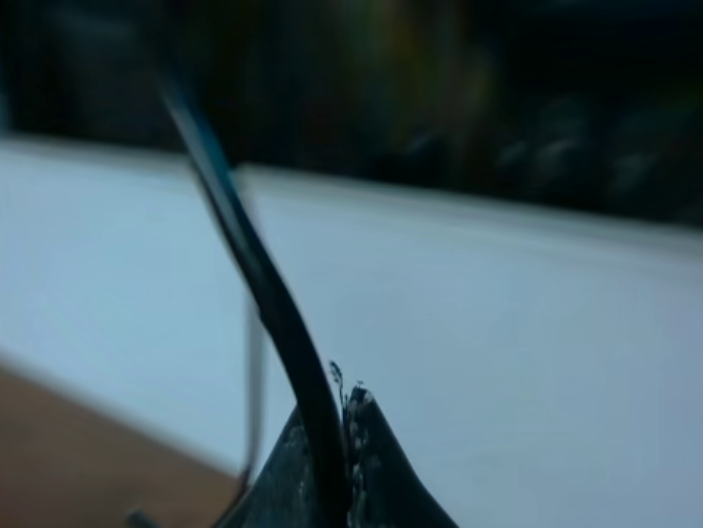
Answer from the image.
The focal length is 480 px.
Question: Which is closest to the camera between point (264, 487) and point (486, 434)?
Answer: Depth-wise, of point (264, 487) and point (486, 434), the nearer is point (264, 487).

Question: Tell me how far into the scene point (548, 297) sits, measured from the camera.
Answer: The picture puts point (548, 297) at a depth of 415 mm.

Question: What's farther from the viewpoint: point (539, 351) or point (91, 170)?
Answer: From the camera's viewpoint, the farther of point (539, 351) and point (91, 170) is point (91, 170).

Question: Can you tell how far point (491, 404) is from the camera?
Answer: Along the camera's viewing axis, point (491, 404) is 453 mm out.

